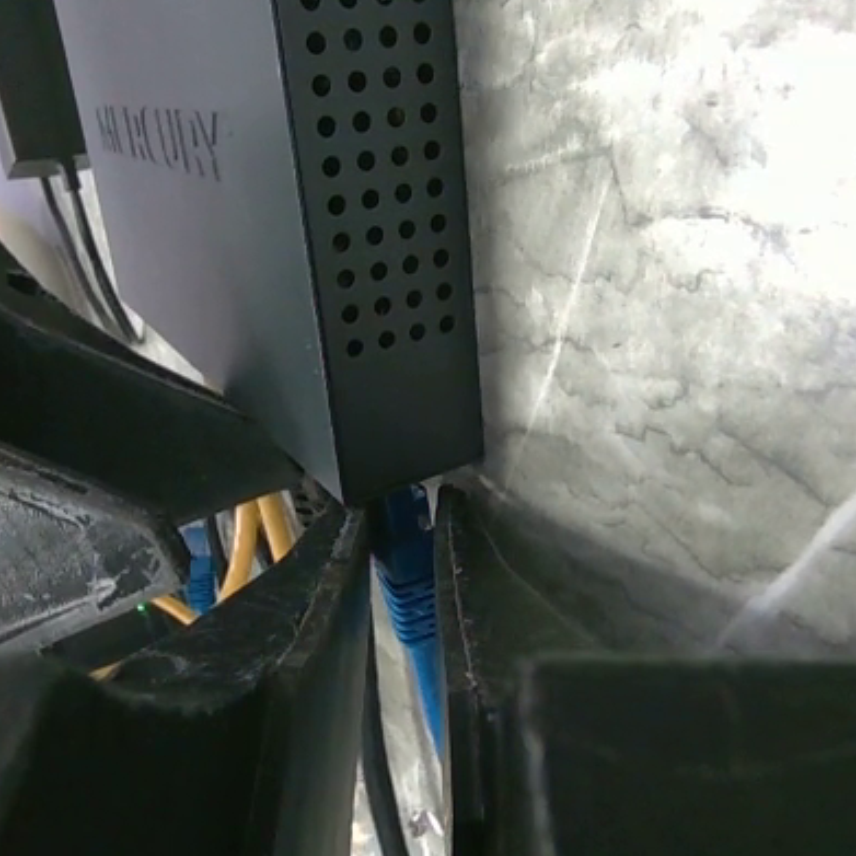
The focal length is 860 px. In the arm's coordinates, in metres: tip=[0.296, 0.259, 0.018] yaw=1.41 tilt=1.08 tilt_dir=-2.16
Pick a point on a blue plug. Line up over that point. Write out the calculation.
Blue plug: pixel (408, 548)
Spot straight below the gripper: (404, 507)
Error right in the image ~ 0.006 m
Error up in the image ~ -0.004 m
Image right, in the arm's axes = (cos(yaw), sin(yaw)) = (cos(1.41), sin(1.41)) = (0.160, 0.987)
Image up, in the arm's axes = (-sin(yaw), cos(yaw)) = (-0.987, 0.160)
Move = error right * image right + error up * image up = 0.006 * (0.160, 0.987) + (-0.004) * (-0.987, 0.160) = (0.005, 0.005) m
Target = tip + move = (0.296, 0.259) + (0.005, 0.005) = (0.301, 0.264) m
Length of the move = sqrt(0.005**2 + 0.005**2) = 0.007 m
Lined up before the move (within 0.02 m)? 0.007 < 0.02, so yes
